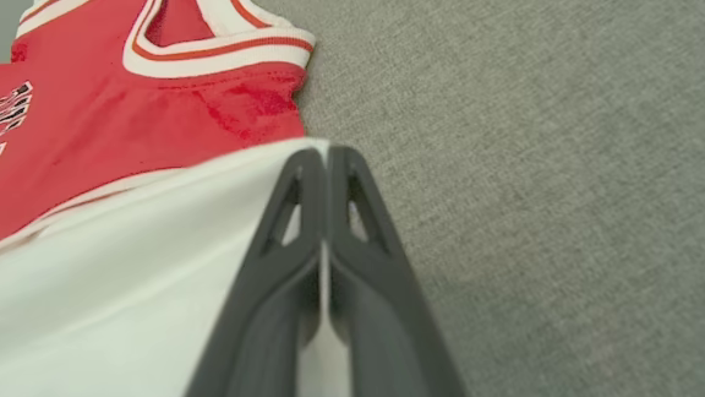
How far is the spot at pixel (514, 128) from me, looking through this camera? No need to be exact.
~0.17 metres
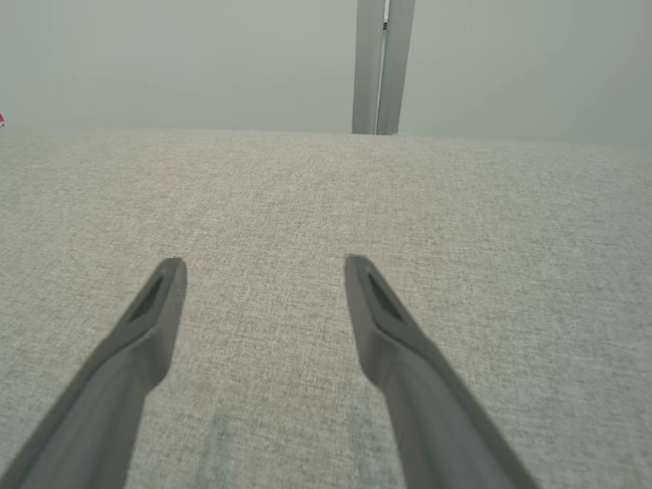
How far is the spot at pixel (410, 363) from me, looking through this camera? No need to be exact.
~0.08 metres
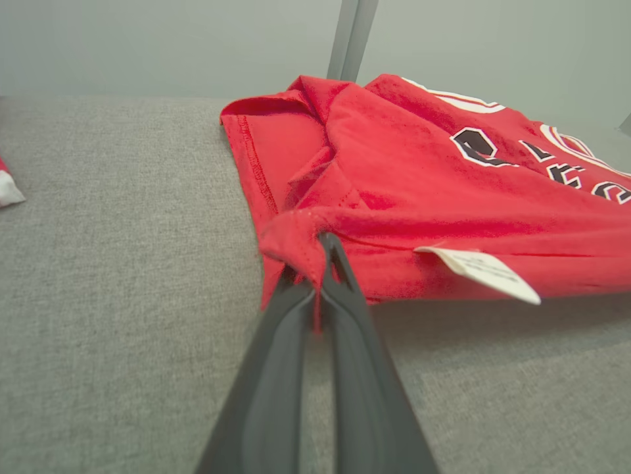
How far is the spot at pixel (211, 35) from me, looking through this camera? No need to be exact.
~0.50 metres
